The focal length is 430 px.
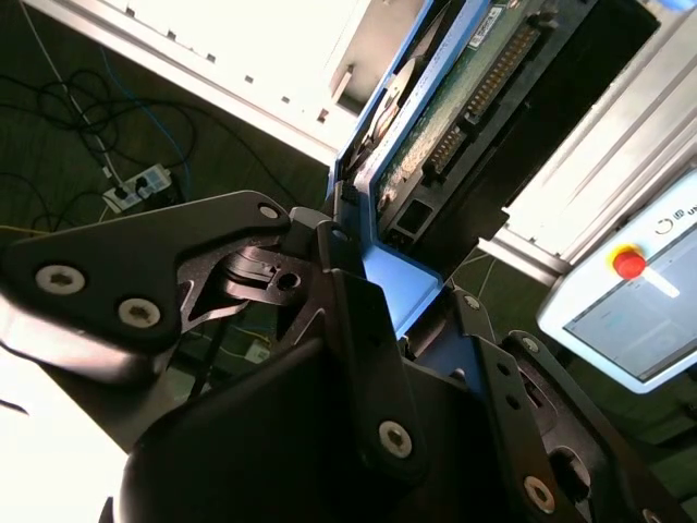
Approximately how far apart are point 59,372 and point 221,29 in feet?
1.361

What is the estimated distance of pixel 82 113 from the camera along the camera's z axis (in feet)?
4.161

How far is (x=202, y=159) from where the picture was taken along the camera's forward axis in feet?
4.377

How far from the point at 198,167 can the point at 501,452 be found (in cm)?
140.0

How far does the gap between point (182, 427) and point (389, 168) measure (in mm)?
117

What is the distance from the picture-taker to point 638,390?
57.4 cm

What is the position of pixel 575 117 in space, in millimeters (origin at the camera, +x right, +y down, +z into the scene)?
(55, -34, 103)

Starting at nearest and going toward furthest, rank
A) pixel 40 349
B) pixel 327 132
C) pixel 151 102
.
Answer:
1. pixel 40 349
2. pixel 327 132
3. pixel 151 102

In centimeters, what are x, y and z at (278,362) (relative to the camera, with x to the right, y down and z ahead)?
(-1.2, 1.8, 7.7)

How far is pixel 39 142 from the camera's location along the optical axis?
131.3cm

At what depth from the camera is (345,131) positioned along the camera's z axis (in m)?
0.445

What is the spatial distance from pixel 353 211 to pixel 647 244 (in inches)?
17.79

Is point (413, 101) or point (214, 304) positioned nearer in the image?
point (214, 304)

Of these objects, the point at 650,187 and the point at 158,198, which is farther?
the point at 158,198

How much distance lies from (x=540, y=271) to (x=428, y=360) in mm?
458

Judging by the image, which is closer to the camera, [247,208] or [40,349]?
[40,349]

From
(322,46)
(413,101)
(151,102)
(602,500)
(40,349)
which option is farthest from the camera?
(151,102)

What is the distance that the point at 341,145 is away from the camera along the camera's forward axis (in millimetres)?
453

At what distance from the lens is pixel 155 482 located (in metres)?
0.052

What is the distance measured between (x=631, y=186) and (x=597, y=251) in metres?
0.078

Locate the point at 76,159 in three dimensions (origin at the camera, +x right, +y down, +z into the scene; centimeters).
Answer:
(-84.8, -31.3, 133.9)

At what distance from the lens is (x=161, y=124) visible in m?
1.282

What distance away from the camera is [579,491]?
93mm
